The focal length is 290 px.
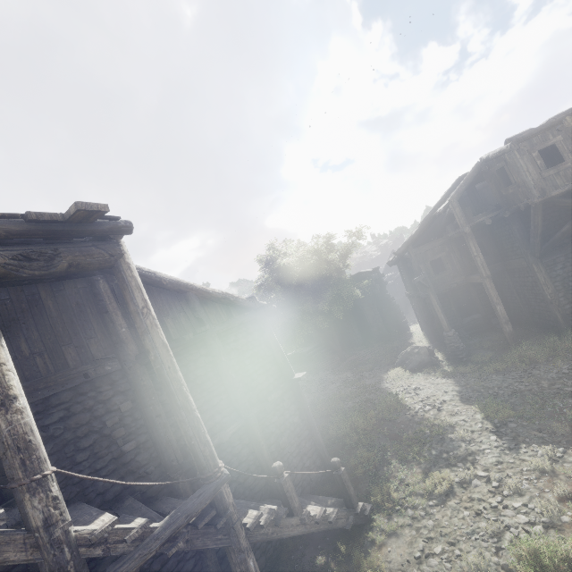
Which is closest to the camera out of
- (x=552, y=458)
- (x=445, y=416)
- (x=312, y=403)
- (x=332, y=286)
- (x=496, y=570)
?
(x=496, y=570)

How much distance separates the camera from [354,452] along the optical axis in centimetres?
1084

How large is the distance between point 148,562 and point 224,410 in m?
3.43

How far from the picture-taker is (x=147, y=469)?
6.62m

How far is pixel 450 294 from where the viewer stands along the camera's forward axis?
19750 mm

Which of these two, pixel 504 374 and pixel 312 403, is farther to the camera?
pixel 312 403

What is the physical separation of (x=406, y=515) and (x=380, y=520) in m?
0.72

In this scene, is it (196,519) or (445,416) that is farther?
(445,416)

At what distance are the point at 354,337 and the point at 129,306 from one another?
996 inches

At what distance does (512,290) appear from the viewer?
17406 millimetres

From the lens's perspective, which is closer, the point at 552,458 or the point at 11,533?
the point at 11,533

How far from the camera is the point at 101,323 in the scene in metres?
7.10

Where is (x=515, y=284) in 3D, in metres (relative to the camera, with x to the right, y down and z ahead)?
(13.45, -0.08, 16.78)

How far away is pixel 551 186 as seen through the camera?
1255 cm

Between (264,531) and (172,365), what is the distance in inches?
151

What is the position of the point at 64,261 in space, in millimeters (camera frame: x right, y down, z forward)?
(-3882, -431, 5020)

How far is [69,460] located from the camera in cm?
577

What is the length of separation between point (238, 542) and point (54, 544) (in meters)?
3.01

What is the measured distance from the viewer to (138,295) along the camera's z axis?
5750 millimetres

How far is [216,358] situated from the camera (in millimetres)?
8867

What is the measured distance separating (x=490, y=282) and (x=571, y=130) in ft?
23.8

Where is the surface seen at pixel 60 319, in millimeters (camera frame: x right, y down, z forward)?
(-5144, 764, 6520)

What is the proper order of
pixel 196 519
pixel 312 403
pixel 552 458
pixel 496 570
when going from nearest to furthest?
pixel 196 519 → pixel 496 570 → pixel 552 458 → pixel 312 403
